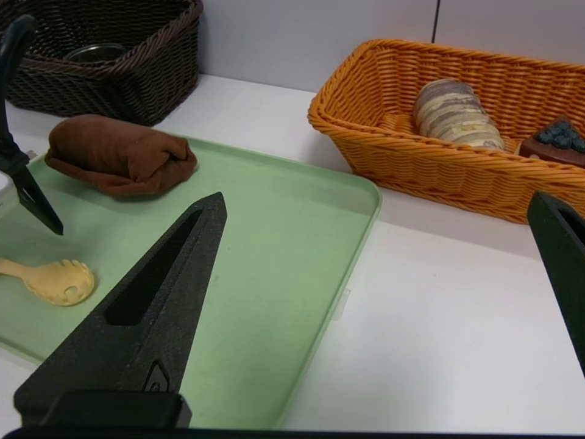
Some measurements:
Query: If you measured both the brown cloth at <133, 160> and the orange basket at <482, 180>, which would turn out narrower?
Result: The brown cloth.
Query: Would a person carrying the brown cloth at <133, 160> over to the orange basket at <482, 180> have to move it toward the right or the left side of the photo?
Result: Right.
Query: In comparison with the brown cloth at <133, 160>, is the striped bread roll at <453, 119> positioned left or right in the photo?
Result: Right.
Query: Move the dark basket at <131, 89>, not the camera: which way, horizontally, gets it centred in the image?
Result: Right.
Query: Take the dark basket at <131, 89> as the reference point: in the frame, is the orange basket at <482, 180> up or down from it?
Result: Down.
Query: The dark basket at <131, 89> doesn't move. Which direction in the frame, up or down, does the brown cloth at <133, 160> have to travel to reach it?
Result: Up.
